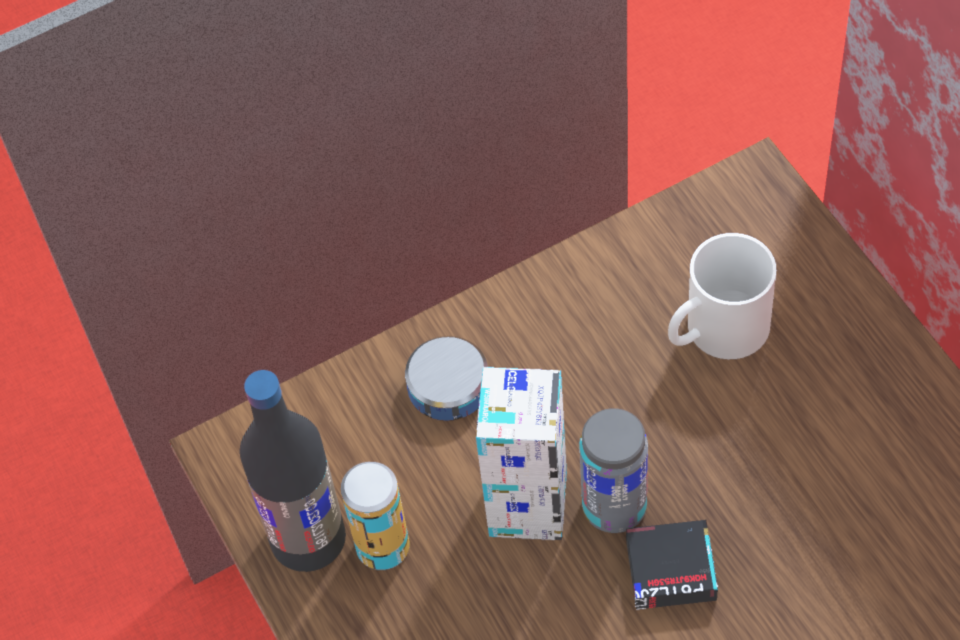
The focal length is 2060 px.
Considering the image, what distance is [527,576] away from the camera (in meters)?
2.008

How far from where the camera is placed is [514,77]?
2502 millimetres

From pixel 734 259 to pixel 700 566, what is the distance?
0.333m

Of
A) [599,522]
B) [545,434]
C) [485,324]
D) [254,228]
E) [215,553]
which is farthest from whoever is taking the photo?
[215,553]

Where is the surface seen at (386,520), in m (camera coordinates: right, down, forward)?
(-0.088, 0.188, 1.934)

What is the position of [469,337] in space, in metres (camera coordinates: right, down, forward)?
(-0.011, 0.018, 2.156)

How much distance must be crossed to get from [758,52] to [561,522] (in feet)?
5.576

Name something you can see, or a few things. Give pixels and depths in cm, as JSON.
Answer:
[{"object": "jar", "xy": [614, 470], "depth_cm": 191.6}, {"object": "bottle", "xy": [290, 480], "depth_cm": 186.6}]

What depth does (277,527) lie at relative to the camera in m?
1.949

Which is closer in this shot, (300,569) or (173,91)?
(300,569)

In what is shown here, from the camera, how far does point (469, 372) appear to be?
6.866 feet

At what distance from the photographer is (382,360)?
214.8cm

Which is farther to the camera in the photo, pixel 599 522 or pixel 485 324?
pixel 485 324

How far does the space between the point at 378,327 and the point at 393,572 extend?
2.607ft

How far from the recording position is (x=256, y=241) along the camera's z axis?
2486 mm

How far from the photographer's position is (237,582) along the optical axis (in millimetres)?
3055

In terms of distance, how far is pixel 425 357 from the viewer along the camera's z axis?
210.6 centimetres

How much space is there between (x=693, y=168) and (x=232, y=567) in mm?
1006
